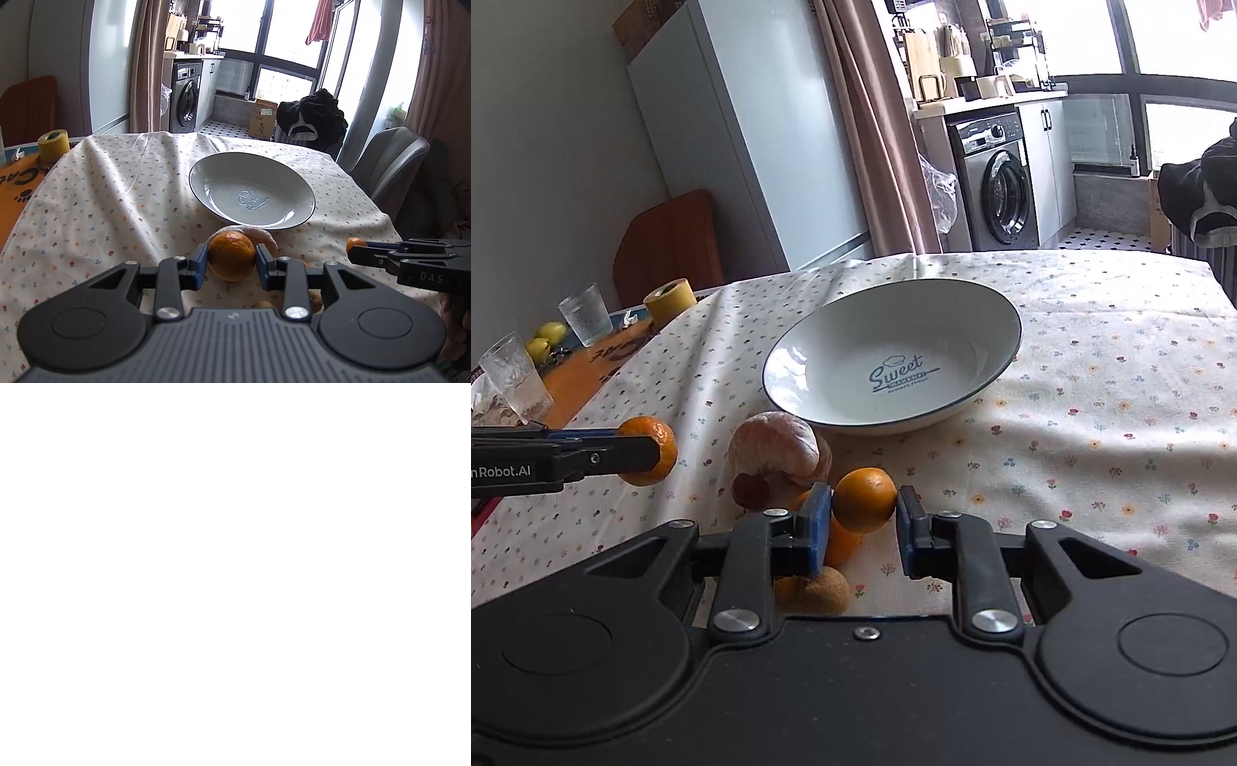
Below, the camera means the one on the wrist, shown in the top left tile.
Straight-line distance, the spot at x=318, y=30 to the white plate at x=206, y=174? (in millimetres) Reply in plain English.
As the crow flies, the spot at x=318, y=30 to the white plate at x=206, y=174 is 2095 mm.
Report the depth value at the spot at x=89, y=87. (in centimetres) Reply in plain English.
The spot at x=89, y=87 has a depth from the camera of 71.1 cm.
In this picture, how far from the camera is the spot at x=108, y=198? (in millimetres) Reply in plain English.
The distance from the camera to the spot at x=108, y=198 is 306 mm.
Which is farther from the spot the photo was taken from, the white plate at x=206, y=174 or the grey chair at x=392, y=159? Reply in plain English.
Between the grey chair at x=392, y=159 and the white plate at x=206, y=174, the one that lies farther from the camera is the grey chair.
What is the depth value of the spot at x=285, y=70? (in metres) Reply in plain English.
The camera is separated from the spot at x=285, y=70 by 2.436 m.
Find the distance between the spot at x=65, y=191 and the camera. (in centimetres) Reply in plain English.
The spot at x=65, y=191 appears at a camera distance of 30.6 cm.
